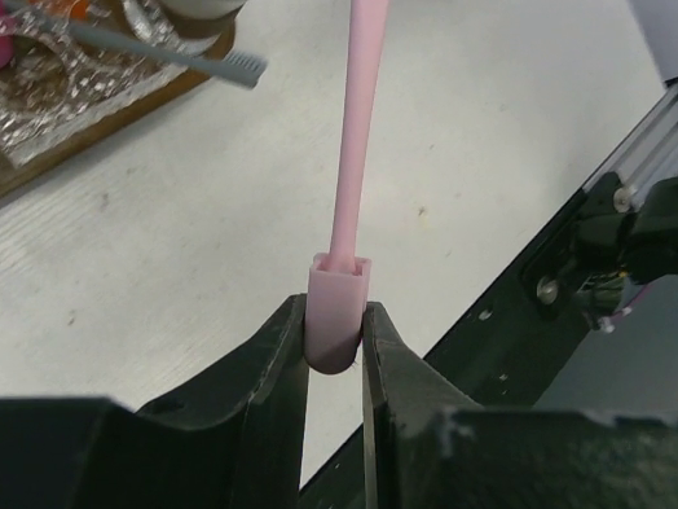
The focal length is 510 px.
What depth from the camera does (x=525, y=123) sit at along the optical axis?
0.529m

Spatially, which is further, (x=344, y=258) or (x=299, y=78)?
(x=299, y=78)

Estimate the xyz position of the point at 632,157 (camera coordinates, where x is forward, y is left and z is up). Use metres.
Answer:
(0.616, -0.363, 0.120)

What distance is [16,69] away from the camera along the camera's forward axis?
26.0 centimetres

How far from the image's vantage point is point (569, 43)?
0.561 m

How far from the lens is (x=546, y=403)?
539 millimetres

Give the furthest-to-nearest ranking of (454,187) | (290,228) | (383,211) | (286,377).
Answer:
(454,187), (383,211), (290,228), (286,377)

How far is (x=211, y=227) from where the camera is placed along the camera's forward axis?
1.241 feet

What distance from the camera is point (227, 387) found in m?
0.082

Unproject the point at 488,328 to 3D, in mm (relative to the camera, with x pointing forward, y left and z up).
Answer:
(501, -148, -73)

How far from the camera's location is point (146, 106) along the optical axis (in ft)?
1.095

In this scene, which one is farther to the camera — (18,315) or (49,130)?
(18,315)

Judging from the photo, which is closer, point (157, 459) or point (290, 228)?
point (157, 459)

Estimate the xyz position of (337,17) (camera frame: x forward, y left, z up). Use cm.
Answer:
(42.6, 0.2, 20.0)

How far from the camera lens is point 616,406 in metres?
0.595

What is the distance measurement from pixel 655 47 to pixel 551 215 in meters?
0.319

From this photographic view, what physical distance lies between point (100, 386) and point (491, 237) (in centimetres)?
36.7

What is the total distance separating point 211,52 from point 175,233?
12.9 centimetres

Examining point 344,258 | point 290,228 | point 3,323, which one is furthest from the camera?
point 290,228

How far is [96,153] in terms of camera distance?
0.343m

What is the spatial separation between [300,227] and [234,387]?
1.090 ft

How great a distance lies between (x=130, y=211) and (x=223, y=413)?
12.38 inches
